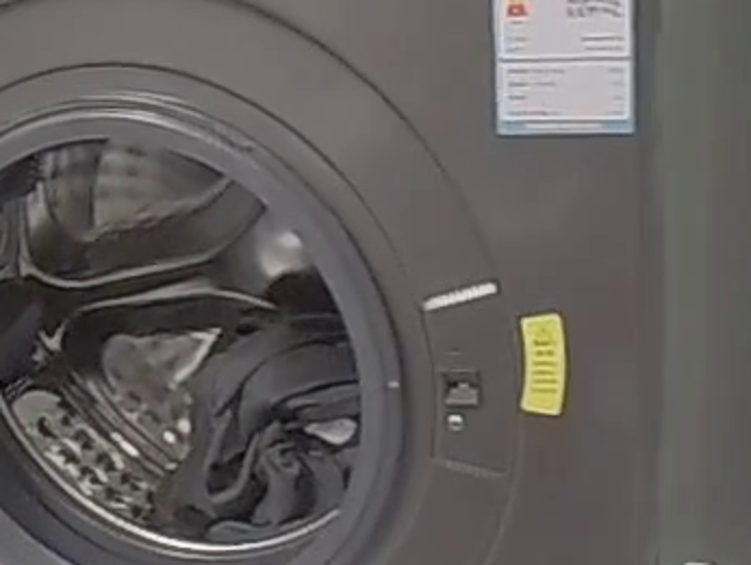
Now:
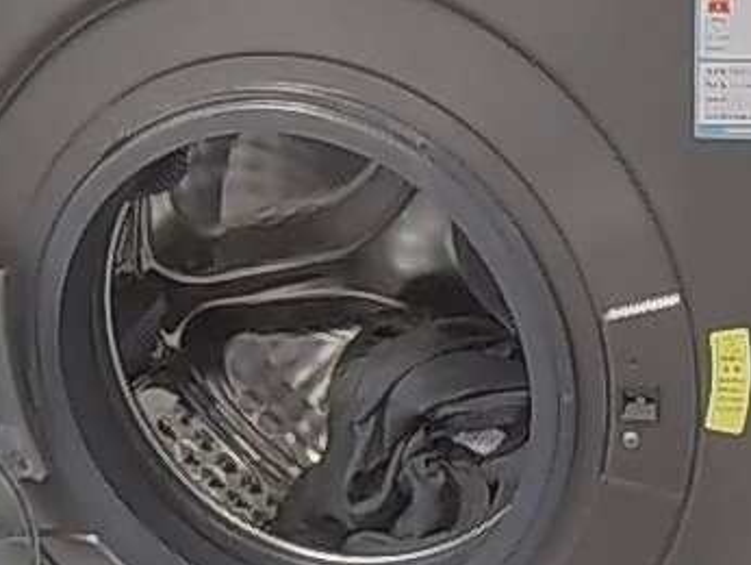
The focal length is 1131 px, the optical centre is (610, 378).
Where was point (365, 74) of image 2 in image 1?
[196, 83]
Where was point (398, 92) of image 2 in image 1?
[226, 98]
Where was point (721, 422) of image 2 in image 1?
[538, 404]
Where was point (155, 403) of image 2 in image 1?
[36, 404]
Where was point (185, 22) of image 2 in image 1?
[29, 38]
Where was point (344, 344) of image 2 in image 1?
[211, 342]
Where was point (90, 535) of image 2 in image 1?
out of view
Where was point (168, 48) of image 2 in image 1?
[14, 63]
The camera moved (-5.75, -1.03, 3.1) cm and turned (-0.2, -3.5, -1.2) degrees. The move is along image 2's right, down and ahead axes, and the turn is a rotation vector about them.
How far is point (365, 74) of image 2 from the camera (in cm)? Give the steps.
In image 1: (196, 83)
Lens distortion: too large to triangulate
Estimated depth ~ 54.0 cm
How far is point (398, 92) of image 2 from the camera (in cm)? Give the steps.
In image 1: (226, 98)
Lens distortion: too large to triangulate
Estimated depth ~ 54.2 cm
